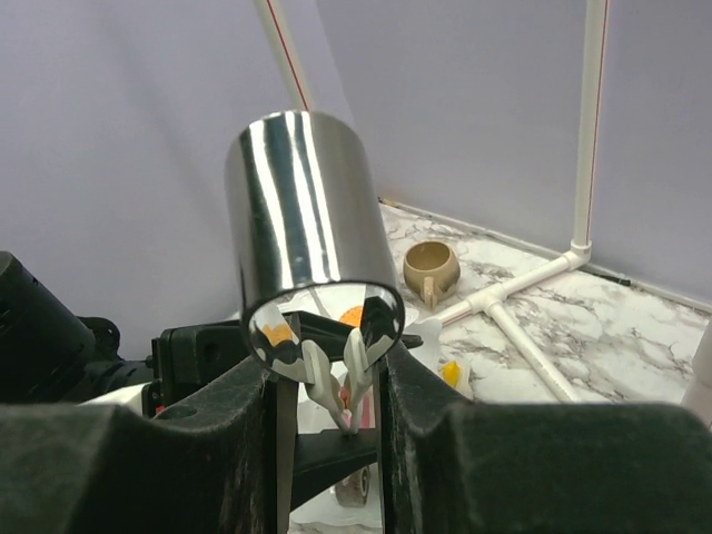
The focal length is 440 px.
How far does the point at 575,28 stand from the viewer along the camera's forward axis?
569mm

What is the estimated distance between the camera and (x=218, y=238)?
0.912 m

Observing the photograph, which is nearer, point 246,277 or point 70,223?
point 246,277

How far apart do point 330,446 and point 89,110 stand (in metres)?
0.716

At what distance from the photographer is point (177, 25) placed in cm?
73.2

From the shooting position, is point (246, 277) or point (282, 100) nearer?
point (246, 277)

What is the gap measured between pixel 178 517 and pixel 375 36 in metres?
0.918

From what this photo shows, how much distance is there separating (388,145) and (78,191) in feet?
2.064

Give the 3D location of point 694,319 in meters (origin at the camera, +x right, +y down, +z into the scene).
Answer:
(0.503, 0.074, 0.646)

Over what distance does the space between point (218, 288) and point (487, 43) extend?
2.296 feet

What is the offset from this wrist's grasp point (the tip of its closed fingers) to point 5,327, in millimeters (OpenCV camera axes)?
(-144, 5, 33)

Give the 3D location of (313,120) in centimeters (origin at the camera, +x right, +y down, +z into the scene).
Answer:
(-1.0, -3.3, 9.7)

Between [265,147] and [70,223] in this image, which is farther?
[70,223]

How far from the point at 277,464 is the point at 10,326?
0.159 meters

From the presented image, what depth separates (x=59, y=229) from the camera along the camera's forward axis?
716 mm

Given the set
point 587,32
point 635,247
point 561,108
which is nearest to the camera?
point 587,32

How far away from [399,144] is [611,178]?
17.90 inches

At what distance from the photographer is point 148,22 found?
70.3 cm

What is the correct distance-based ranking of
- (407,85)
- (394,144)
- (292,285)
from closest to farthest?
(292,285) < (407,85) < (394,144)

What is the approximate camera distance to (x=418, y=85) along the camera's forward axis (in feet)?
2.726

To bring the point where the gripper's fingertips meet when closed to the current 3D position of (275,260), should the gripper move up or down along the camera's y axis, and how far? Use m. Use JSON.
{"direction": "up", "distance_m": 0.021}

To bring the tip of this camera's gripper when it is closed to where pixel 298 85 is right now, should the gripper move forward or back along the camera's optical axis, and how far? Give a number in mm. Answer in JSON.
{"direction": "forward", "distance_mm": 303}

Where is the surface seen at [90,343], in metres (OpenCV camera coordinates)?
(-0.141, 0.038, 0.227)

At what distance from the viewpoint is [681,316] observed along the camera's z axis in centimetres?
65.5

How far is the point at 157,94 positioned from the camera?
0.747 metres

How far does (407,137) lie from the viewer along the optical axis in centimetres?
94.3

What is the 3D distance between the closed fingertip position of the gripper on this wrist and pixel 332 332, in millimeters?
103
